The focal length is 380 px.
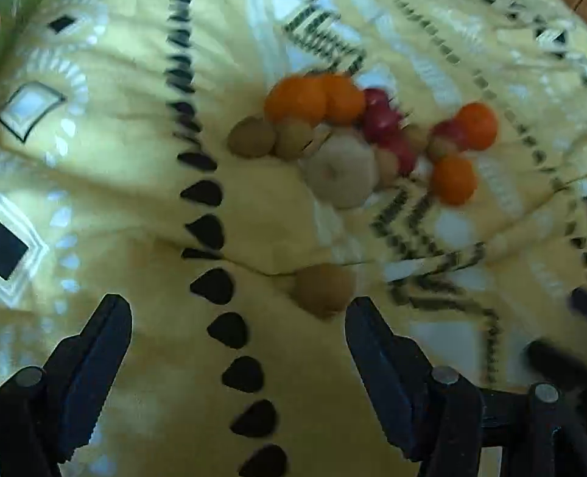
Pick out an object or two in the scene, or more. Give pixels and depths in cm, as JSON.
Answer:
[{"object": "bed", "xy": [123, 176], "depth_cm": 15.0}]

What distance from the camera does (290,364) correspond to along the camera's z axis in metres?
0.140

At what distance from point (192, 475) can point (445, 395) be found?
0.088 metres

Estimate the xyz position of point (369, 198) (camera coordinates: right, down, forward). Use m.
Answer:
(0.044, -0.022, 0.211)

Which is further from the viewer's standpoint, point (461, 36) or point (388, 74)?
point (461, 36)

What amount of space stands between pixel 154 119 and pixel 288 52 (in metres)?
0.154

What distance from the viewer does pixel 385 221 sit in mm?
198

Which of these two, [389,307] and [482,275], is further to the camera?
[482,275]

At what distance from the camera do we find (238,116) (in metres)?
0.211

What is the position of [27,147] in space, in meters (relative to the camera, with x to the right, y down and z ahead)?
(-0.130, -0.043, 0.146)

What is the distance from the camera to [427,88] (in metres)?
0.302

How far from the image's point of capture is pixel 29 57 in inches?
6.85

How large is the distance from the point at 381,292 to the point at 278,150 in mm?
94

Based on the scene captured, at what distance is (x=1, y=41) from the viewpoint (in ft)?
0.517

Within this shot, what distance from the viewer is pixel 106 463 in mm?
95

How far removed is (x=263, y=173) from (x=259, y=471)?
0.141 metres

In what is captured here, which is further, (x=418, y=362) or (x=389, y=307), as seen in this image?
(x=389, y=307)

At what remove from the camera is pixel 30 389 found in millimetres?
60
